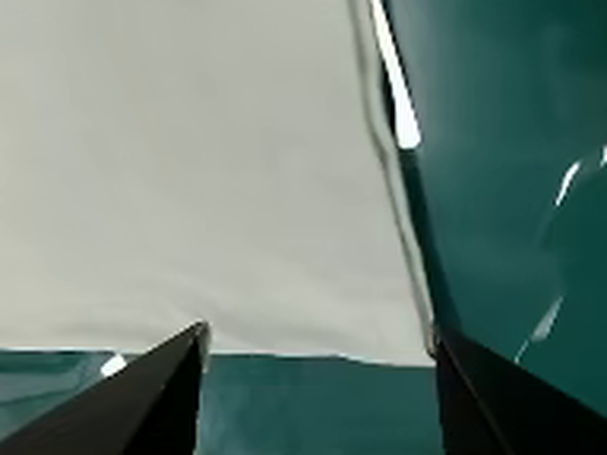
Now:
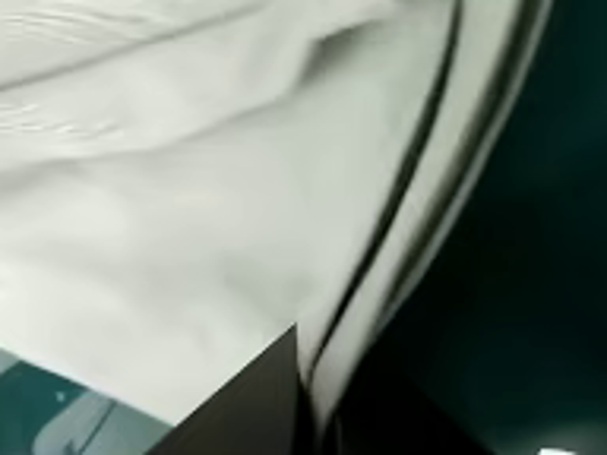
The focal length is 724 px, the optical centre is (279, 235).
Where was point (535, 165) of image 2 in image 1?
out of view
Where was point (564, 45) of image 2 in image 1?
out of view
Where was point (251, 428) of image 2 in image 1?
on the gripper
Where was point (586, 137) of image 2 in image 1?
out of view
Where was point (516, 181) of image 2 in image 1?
out of view
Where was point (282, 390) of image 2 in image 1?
on the gripper
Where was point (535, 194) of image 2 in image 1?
out of view
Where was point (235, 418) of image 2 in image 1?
on the gripper
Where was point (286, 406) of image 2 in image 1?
on the gripper
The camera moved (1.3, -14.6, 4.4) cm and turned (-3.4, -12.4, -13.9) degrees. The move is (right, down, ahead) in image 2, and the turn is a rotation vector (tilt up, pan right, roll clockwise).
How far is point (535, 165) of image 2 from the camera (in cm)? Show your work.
In image 1: out of view, so can't triangulate
Estimated depth ≈ 16.6 cm
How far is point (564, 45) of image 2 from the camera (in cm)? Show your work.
In image 1: out of view, so can't triangulate
Estimated depth ≈ 15.0 cm
